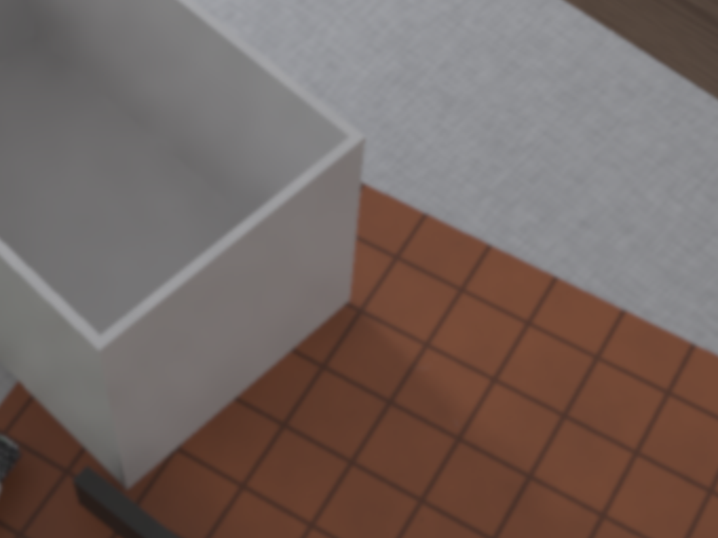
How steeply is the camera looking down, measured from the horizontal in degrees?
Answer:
58
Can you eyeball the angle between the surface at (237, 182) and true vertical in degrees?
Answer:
0
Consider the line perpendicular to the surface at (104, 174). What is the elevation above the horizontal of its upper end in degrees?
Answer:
90
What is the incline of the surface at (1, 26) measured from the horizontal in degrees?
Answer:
90
